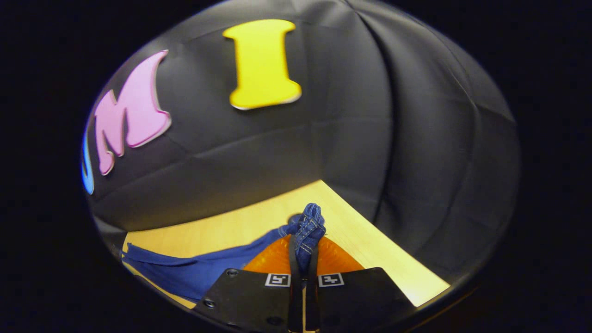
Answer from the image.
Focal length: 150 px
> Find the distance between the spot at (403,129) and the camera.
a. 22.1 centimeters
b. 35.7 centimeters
b. 35.7 centimeters
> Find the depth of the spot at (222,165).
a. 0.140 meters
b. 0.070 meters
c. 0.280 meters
c. 0.280 meters
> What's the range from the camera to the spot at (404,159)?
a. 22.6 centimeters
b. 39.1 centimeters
b. 39.1 centimeters
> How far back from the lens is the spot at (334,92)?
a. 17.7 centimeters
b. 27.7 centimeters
b. 27.7 centimeters
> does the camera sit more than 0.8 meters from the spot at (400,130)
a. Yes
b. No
b. No
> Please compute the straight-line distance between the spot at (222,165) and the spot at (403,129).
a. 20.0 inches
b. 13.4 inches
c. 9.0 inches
a. 20.0 inches
